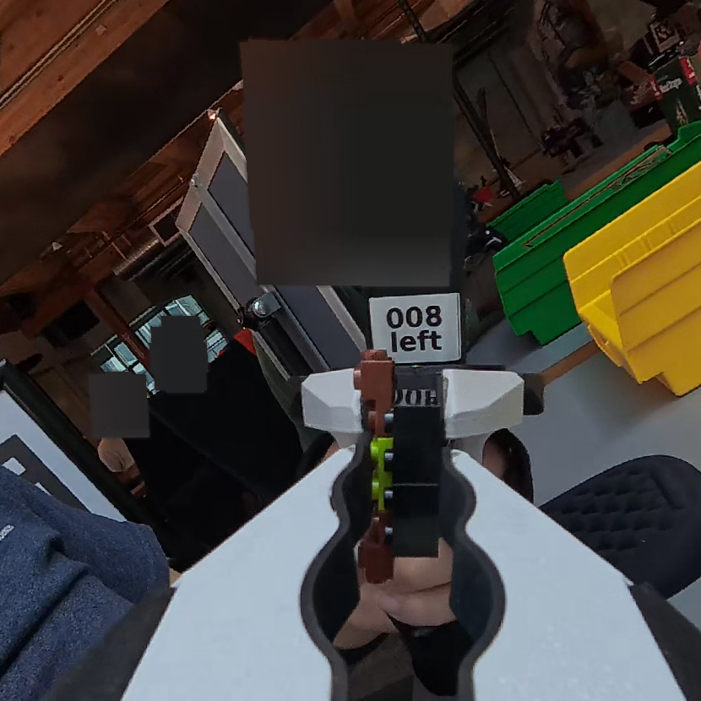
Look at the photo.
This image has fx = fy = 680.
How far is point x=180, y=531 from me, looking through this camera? 103 in
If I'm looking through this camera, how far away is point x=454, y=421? 6 in
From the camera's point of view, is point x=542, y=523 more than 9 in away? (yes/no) no
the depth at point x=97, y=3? 207 in
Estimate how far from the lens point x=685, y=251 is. 17 in
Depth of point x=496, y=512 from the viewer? 4 in
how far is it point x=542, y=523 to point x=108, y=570 14 in
